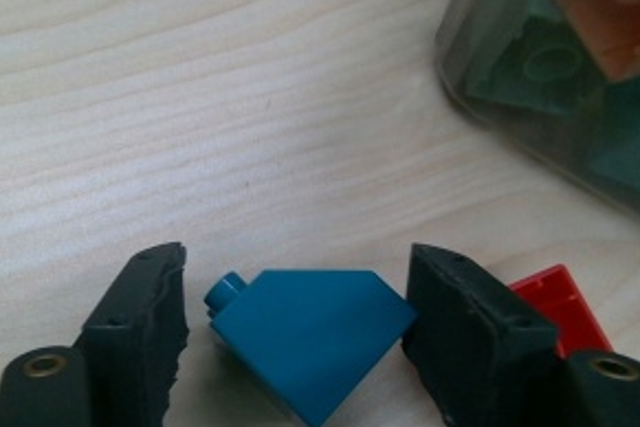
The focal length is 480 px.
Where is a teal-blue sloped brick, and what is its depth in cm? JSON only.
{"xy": [311, 337], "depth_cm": 8.2}
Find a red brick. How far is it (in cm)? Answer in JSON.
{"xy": [561, 309], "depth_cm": 10.9}
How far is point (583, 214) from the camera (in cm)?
13.9
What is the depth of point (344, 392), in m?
0.082
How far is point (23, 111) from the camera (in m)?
0.141
